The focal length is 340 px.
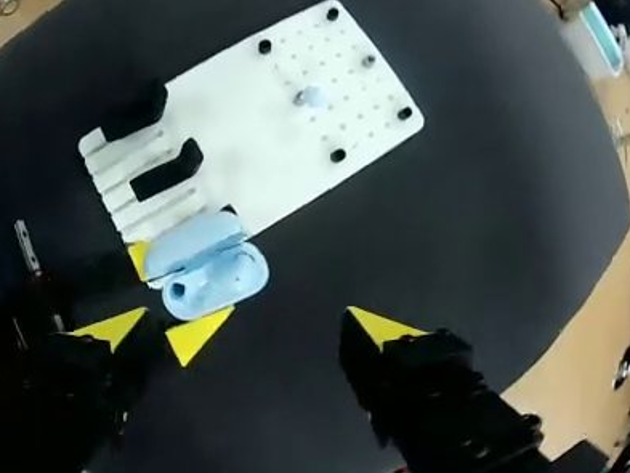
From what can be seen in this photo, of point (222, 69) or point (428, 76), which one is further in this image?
point (428, 76)

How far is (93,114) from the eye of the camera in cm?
25.5

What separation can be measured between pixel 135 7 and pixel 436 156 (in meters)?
0.35

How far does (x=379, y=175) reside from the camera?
30.6 centimetres

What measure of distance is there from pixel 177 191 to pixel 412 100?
241 mm

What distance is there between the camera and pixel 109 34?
0.25 meters

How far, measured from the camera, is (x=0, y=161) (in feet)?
0.77

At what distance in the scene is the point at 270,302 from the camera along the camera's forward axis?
293mm

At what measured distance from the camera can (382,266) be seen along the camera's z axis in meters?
0.31

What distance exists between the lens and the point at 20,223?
0.795 feet

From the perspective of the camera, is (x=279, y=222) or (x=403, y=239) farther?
(x=403, y=239)

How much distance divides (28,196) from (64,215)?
53 mm

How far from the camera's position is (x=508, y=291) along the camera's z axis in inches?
13.47

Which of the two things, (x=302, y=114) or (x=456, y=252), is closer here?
(x=302, y=114)

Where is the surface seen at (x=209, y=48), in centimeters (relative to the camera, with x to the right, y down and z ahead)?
(-9.5, -17.6, 27.2)

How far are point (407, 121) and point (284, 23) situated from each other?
15.2cm

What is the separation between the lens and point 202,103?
0.880ft

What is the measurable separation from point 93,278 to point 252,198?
16.7cm

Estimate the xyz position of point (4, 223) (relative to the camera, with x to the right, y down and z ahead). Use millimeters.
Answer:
(-315, -1, 240)

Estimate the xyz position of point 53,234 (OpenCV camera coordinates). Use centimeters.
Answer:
(-24.5, 0.6, 25.3)

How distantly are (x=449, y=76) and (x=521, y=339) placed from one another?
1.046 feet
